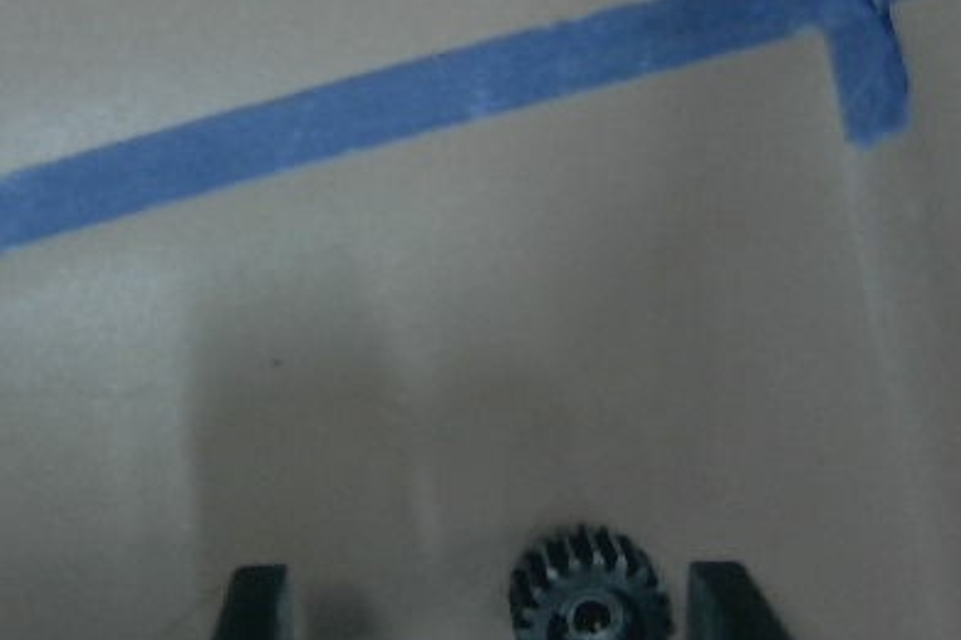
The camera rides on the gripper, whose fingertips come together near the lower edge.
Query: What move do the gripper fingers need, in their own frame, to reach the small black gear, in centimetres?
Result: 1.5 cm right, 0.3 cm up, 0.1 cm back.
